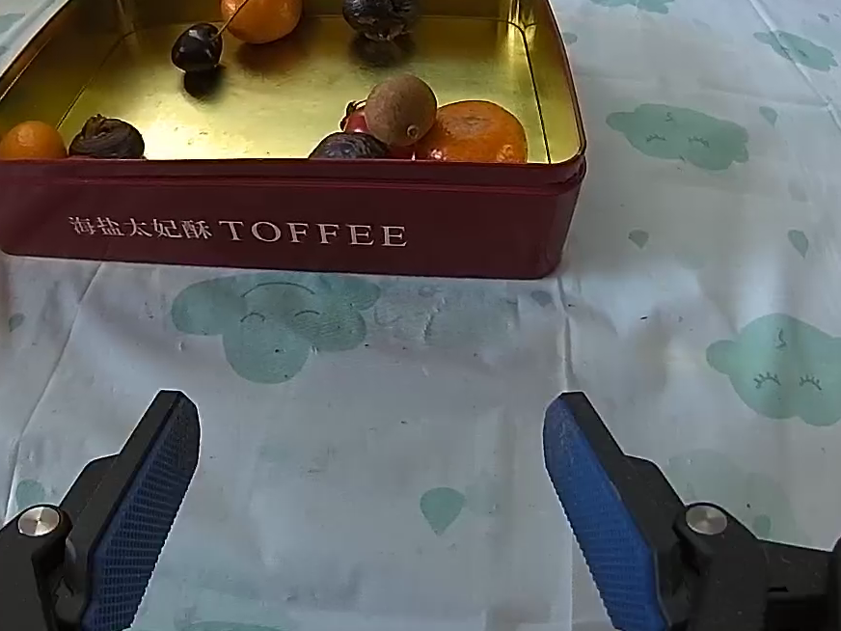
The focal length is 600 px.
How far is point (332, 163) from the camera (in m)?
0.17
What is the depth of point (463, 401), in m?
0.17
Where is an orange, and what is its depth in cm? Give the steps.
Location: (472, 128)
Edge pixels: (428, 131), (524, 131)
Span in pixels = 524 - 428 = 96 px
Physical span: about 3.4 cm
Depth = focal length * physical span / span in pixels = 600 * 3.4 / 96 = 21.2 cm
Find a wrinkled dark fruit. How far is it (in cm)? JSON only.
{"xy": [108, 137], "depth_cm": 23.0}
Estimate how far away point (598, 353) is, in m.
0.18
